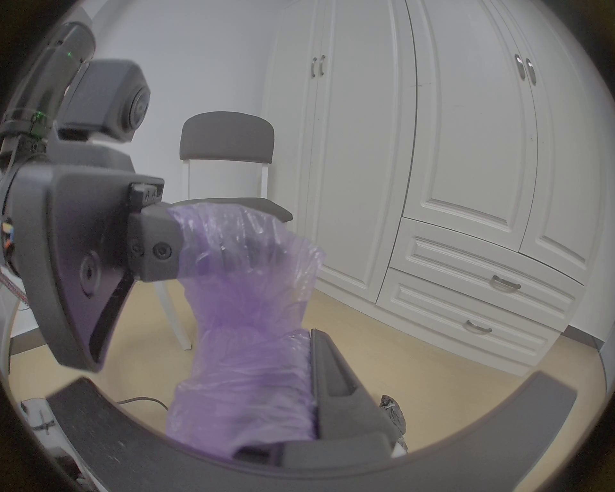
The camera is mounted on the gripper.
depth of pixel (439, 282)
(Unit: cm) 45.0 cm
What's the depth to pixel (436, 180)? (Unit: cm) 39.9 cm
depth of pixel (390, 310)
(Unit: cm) 59.4 cm
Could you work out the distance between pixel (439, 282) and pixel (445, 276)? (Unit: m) 0.026 m
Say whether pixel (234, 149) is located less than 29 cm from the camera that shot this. No
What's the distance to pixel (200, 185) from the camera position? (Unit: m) 0.855 m
